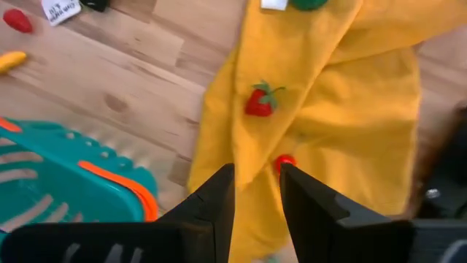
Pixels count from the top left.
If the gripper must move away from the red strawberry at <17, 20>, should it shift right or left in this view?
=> Right
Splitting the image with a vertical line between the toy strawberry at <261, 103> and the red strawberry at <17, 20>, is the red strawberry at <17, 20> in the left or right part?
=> Left
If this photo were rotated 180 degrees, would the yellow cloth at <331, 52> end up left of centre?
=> Yes
